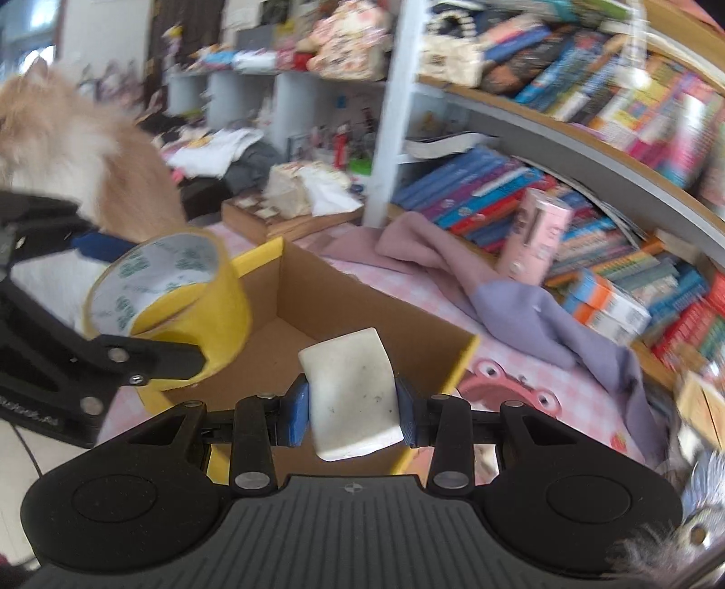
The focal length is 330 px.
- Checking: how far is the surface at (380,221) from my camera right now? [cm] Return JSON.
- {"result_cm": 66.3}
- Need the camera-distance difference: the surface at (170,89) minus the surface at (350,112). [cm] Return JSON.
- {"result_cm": 19.9}
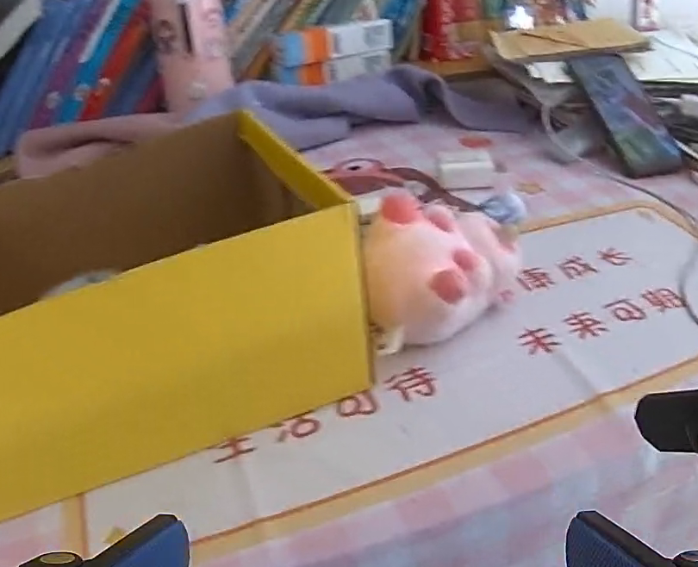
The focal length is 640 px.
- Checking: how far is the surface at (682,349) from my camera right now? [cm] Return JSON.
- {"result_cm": 36.9}
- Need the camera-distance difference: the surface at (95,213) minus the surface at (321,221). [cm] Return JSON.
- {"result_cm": 15.3}
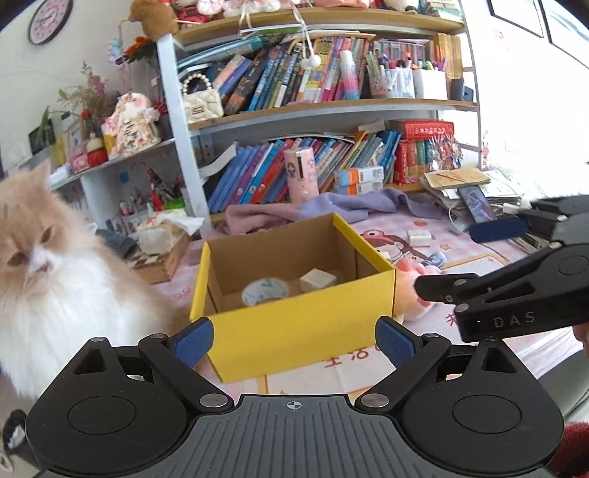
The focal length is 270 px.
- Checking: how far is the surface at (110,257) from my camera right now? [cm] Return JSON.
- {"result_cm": 30.9}
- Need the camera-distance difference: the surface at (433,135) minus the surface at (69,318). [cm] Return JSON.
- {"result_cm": 62.9}
